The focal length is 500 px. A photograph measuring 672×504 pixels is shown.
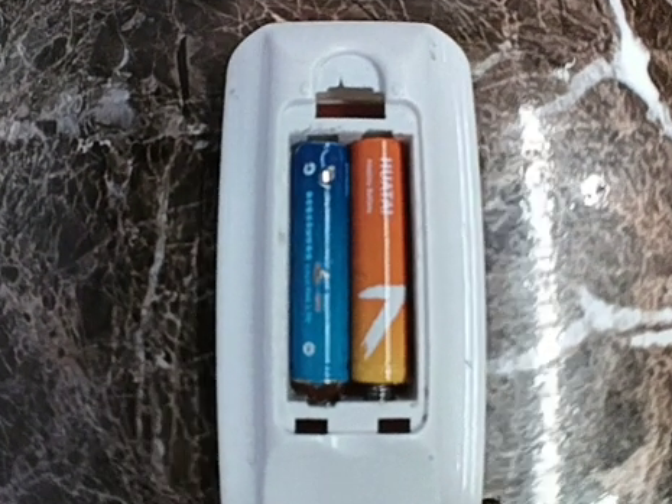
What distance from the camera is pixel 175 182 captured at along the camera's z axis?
4.12 inches

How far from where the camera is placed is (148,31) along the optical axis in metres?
0.110

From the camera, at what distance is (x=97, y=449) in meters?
0.096

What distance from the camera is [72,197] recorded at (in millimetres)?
104

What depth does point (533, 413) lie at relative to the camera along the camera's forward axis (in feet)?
0.321

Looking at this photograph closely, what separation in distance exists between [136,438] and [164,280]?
0.035m

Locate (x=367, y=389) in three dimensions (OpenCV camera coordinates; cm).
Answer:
(0.5, 2.3, 8.2)

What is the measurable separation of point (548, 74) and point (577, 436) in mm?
86

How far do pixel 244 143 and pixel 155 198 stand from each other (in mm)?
28

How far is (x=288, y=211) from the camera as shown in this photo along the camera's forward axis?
0.086m

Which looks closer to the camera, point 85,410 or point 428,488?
point 428,488

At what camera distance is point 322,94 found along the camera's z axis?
0.088m

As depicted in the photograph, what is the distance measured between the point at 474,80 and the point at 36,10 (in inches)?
4.74

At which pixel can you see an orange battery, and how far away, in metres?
(379, 264), 0.083 metres

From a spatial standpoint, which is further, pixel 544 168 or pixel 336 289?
pixel 544 168

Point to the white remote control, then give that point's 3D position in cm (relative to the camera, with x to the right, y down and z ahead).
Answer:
[353,496], at (0.3, 4.1, 7.6)

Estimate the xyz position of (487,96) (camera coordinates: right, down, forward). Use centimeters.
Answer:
(3.5, -3.6, 10.8)

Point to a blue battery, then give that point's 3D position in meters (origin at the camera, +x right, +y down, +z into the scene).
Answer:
[320,264], at (-0.003, 0.002, 0.084)

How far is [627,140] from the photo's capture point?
4.19 inches
